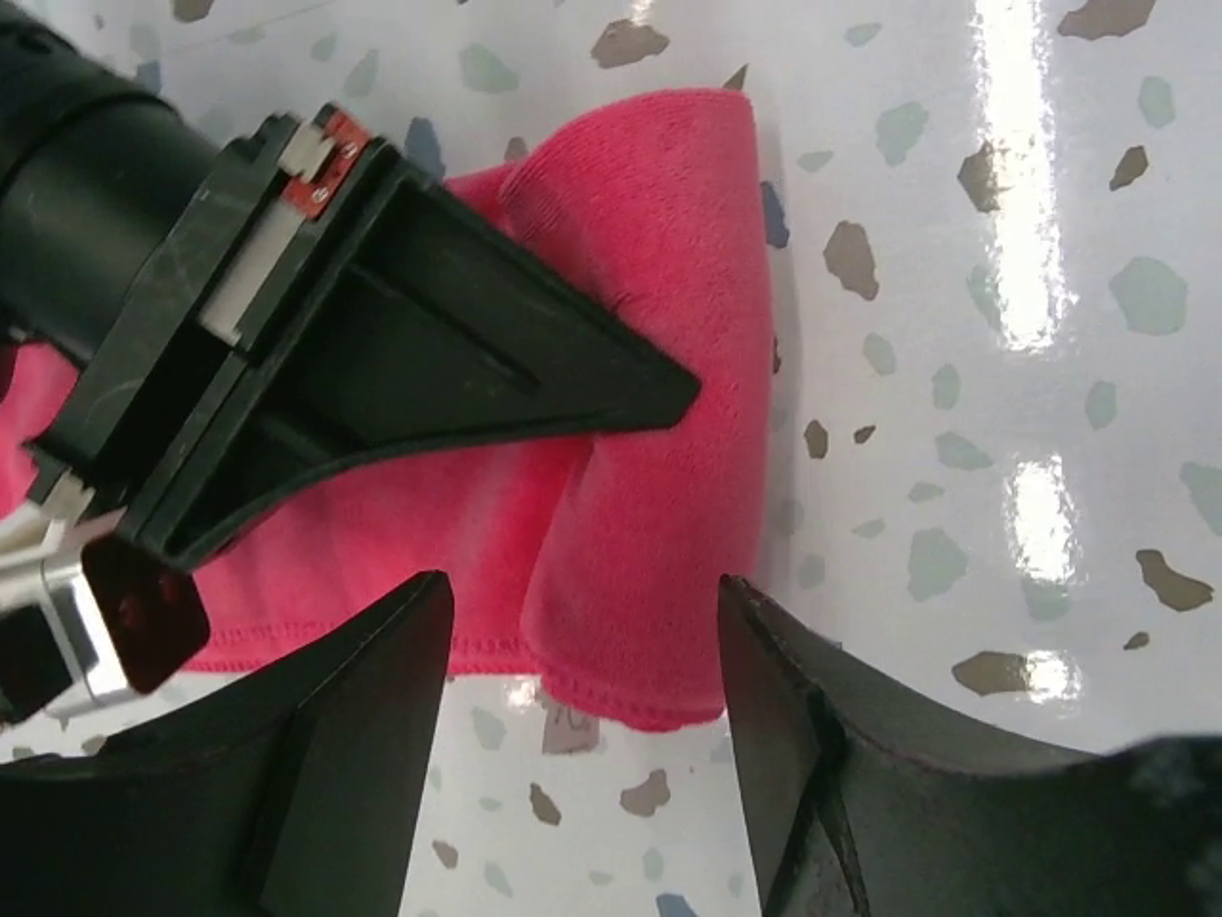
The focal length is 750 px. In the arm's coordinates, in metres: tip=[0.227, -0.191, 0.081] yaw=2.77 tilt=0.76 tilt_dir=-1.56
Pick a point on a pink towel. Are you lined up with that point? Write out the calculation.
Pink towel: pixel (583, 549)
Going straight down, the gripper lands at: (629, 550)
Error right in the picture ≈ -0.011 m
Error up in the picture ≈ -0.001 m
Picture right, in the arm's axes = (cos(yaw), sin(yaw)) = (cos(2.77), sin(2.77)) = (-0.932, 0.363)
Picture up, in the arm's axes = (-sin(yaw), cos(yaw)) = (-0.363, -0.932)
Move = error right * picture right + error up * picture up = -0.011 * (-0.932, 0.363) + (-0.001) * (-0.363, -0.932) = (0.011, -0.003) m
Target = tip + move = (0.227, -0.191) + (0.011, -0.003) = (0.238, -0.194) m
Length of the move = sqrt(0.011^2 + (-0.003)^2) = 0.011 m
Lined up (within 0.02 m)? 0.011 < 0.02, so yes
